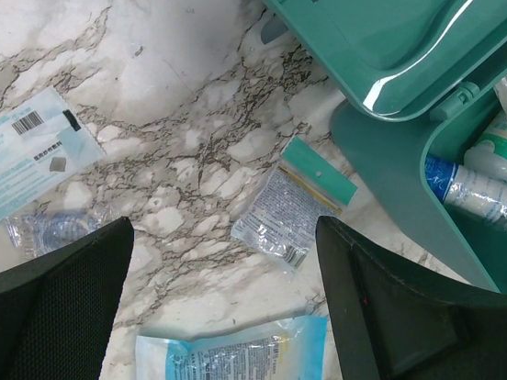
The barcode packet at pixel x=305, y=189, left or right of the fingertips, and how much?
Probably 6.0 cm to the right.
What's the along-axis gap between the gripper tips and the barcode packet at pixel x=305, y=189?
Approx. 10.3 cm.
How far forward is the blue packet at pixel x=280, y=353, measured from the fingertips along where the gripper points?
Still 0.6 cm.
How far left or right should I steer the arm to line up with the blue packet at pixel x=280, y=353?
Roughly 4.2 cm to the right.
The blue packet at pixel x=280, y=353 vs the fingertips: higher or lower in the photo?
In the photo, the blue packet at pixel x=280, y=353 appears lower than the fingertips.
